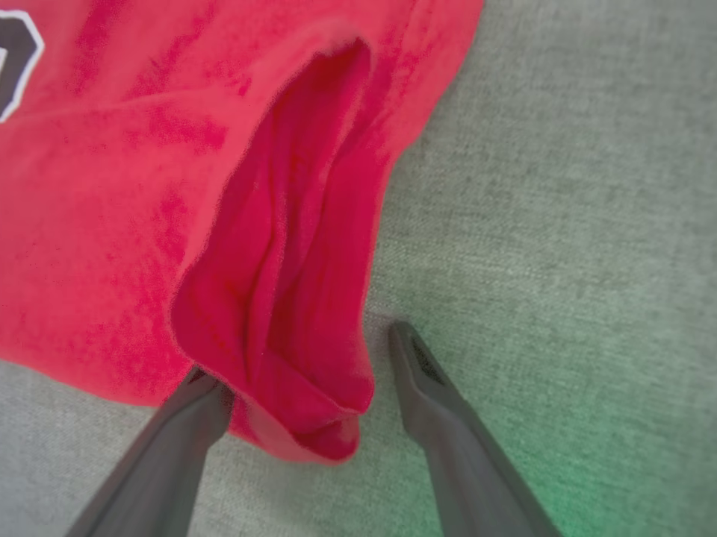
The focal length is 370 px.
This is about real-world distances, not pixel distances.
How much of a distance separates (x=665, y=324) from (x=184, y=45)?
0.145 metres

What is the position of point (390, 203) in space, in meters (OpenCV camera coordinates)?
(0.008, -0.017, 0.096)

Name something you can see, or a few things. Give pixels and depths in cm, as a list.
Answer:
- bunched red hem (283, 312): 9.1 cm

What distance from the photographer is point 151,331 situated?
0.323 feet

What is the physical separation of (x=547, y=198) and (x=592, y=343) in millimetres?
35

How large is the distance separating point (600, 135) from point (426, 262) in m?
0.049

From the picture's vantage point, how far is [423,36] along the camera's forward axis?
93 mm

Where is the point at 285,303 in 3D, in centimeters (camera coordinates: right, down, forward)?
(-1.8, 0.9, 9.1)

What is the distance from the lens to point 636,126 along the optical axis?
3.56 inches

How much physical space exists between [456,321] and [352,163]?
0.046m

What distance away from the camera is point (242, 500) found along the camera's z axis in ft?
0.333

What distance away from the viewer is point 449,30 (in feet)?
0.304

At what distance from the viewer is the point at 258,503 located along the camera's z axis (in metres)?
0.101

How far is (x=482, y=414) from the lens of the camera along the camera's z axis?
9.3cm

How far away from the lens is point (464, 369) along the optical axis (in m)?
0.094
